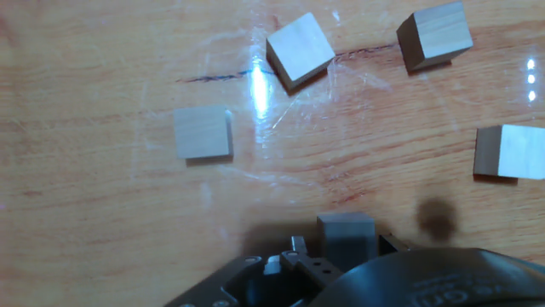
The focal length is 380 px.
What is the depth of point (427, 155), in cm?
25.4
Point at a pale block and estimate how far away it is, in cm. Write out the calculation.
Position in the image: (201, 122)
Endpoints: (174, 133), (230, 130)
Apparent span = sqrt((230 - 174)^2 + (133 - 130)^2) = 56 px
Real span: about 3.2 cm
Distance from the camera = focal length * real span / apparent span = 380 * 3.2 / 56 = 21.7 cm
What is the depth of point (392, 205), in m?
0.254
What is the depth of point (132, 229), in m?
0.249
